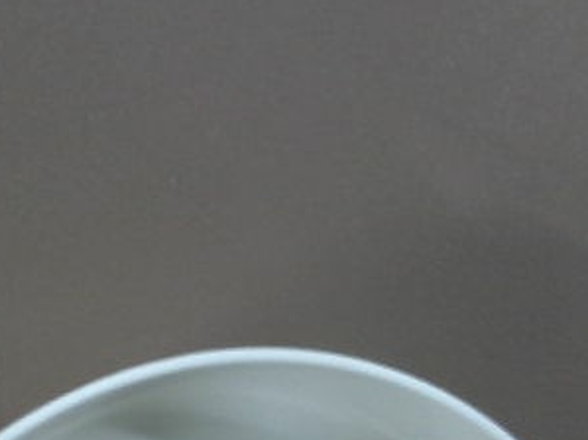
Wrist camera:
Need the closer of the surface at (286, 46) and the bowl located at (229, 364) to the camera. Return JSON.
Answer: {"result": "bowl located at (229, 364)"}
Depth to the surface at (502, 195), please. (in cm) Return JSON.
Answer: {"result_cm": 18.2}
What's the depth of the surface at (370, 44) in this frame (cm)? Return JSON.
Answer: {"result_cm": 17.8}
Give an estimate of the distance between the surface at (69, 228) and the bowl located at (229, 364). (in cm) Return JSON.
Answer: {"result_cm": 4.3}
What's the straight distance from the surface at (201, 142) over to the surface at (502, 195) (cm)? Return JSON.
Answer: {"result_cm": 6.0}
need distance the surface at (286, 46) to the surface at (288, 57)
(in cm) Return JSON.
Answer: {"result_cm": 0.2}
Give me the depth of the surface at (201, 142). (in cm) Return JSON.
Answer: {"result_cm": 16.8}
